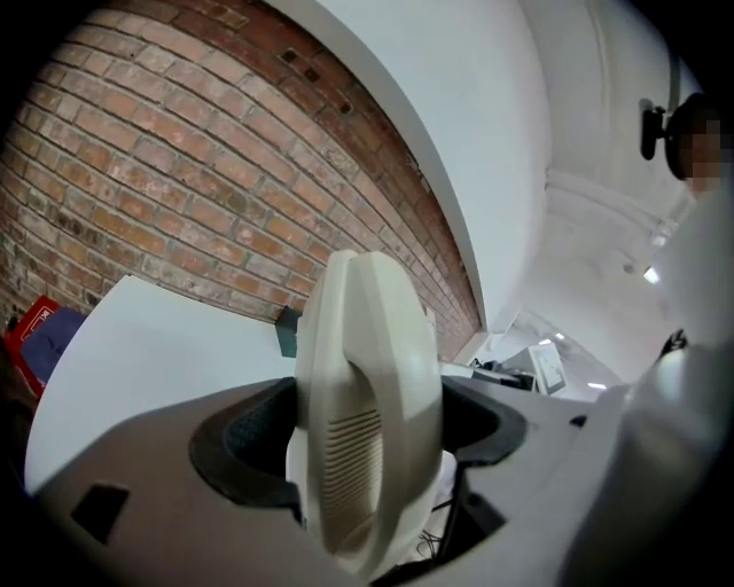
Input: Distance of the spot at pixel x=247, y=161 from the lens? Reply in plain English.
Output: 279 millimetres, roughly.
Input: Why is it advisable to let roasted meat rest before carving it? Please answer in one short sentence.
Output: Resting helps the meat retain its juices when it is carved.
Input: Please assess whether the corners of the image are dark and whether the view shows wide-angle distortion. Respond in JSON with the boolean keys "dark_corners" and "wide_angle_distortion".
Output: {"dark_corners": true, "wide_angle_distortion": true}
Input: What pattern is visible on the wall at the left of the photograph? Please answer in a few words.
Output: Rows of reddish-brown bricks
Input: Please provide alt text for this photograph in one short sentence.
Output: A gripper holds a cream-coloured plastic object above a white surface beside a wall.
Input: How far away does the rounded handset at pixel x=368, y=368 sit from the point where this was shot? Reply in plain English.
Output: About 82 millimetres.
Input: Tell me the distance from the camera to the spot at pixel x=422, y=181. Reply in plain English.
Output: Close to 547 millimetres.
